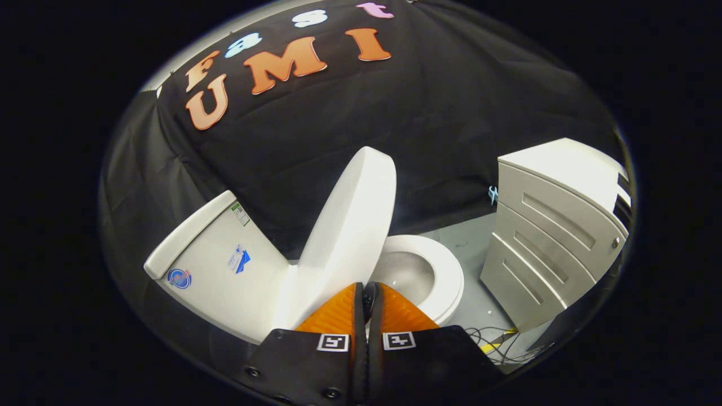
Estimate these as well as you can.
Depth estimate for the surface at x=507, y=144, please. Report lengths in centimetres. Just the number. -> 89.2
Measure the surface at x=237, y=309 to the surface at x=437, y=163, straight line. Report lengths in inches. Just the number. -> 48.7
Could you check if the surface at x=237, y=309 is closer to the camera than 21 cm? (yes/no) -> no
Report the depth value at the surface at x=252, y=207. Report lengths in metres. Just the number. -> 1.092
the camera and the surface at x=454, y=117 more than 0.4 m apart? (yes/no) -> yes
